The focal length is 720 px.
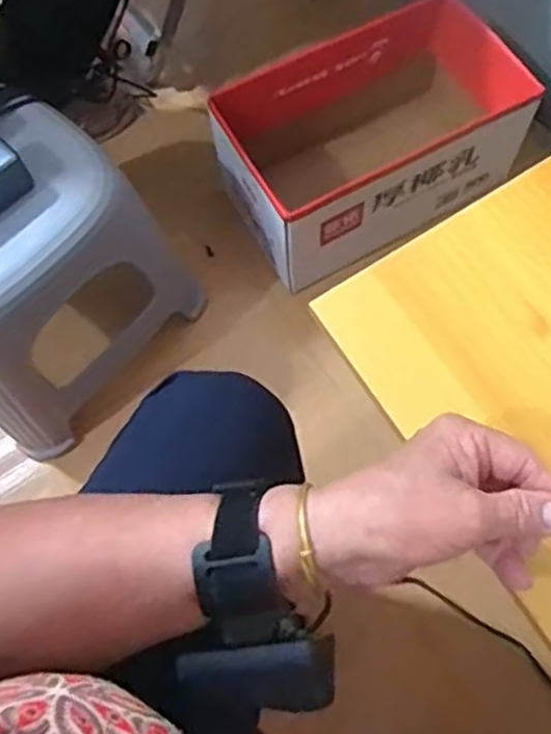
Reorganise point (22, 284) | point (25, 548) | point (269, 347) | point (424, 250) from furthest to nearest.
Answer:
point (269, 347), point (22, 284), point (424, 250), point (25, 548)

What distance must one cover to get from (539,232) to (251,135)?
546 mm

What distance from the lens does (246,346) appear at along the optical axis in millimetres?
928

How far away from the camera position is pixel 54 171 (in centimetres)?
70.3

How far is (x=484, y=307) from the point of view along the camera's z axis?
0.428 metres

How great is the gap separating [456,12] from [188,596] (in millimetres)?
840

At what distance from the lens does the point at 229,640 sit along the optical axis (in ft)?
1.116

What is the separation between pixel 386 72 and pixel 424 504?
792 millimetres

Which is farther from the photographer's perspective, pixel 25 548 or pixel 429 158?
pixel 429 158

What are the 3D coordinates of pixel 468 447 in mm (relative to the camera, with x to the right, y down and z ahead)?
(89, 35, 332)

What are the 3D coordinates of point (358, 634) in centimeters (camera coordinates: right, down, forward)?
(8.8, 27.0, 78.5)

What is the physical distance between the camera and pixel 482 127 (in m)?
0.839

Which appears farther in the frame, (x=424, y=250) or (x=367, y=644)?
(x=367, y=644)

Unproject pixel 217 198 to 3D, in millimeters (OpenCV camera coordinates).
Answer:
(-82, -245, 1010)

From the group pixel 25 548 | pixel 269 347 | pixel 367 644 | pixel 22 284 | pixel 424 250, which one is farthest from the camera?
pixel 269 347

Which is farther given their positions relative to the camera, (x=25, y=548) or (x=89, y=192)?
(x=89, y=192)

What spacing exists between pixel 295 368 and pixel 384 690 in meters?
0.356

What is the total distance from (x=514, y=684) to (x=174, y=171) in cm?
75.9

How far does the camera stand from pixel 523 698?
763mm

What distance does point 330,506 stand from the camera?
32.3 cm

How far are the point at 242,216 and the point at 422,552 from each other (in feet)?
2.338

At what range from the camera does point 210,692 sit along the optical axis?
1.153ft

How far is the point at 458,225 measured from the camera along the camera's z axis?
0.444 m
